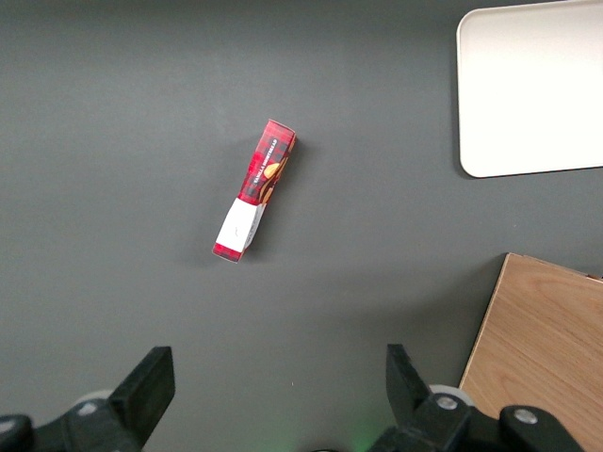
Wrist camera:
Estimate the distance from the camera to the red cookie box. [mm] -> Estimated at 522 mm.
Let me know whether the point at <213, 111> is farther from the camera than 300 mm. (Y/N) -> Y
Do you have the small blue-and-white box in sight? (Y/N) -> N
